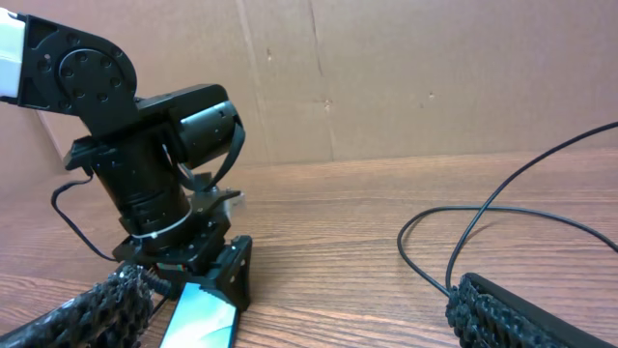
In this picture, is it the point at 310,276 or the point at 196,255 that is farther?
the point at 310,276

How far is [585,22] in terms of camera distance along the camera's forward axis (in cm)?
42.7

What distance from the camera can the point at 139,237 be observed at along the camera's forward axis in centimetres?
27.1

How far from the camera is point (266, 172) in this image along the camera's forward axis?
2.171ft

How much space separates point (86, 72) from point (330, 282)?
0.292 m

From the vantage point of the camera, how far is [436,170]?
0.519 m

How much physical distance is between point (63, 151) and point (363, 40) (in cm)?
98.0

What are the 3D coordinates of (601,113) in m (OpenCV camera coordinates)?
(0.441, -0.089, 0.464)

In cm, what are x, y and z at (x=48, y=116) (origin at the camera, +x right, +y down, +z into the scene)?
(-76.2, -16.7, 91.9)

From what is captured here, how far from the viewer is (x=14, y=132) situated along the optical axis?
35.21 inches

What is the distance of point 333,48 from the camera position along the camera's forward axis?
55.7cm

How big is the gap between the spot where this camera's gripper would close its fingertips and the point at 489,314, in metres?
0.050

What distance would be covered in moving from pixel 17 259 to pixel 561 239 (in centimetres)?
80.3

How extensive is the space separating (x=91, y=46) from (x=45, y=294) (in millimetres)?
390

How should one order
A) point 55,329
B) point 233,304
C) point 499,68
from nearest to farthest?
point 55,329 → point 233,304 → point 499,68

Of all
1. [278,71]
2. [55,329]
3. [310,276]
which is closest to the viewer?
[55,329]

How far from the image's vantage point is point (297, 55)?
1.915ft

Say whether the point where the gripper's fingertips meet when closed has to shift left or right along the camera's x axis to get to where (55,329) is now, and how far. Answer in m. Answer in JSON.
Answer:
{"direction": "left", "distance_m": 0.049}

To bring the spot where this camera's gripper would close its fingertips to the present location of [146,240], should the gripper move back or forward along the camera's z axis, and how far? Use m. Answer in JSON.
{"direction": "forward", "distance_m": 0.177}

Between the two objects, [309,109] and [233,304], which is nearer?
[233,304]

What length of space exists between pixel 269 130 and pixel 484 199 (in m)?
0.422

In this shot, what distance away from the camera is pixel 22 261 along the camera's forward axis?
20.76 inches

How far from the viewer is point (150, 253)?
0.281 meters

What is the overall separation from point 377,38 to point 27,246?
2.414 feet

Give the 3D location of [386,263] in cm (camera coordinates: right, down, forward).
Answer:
(9.1, 10.2, 35.2)

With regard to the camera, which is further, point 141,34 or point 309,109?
point 141,34

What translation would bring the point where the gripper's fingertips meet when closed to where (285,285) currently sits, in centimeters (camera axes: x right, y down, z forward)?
(-2.3, 9.2, 25.8)
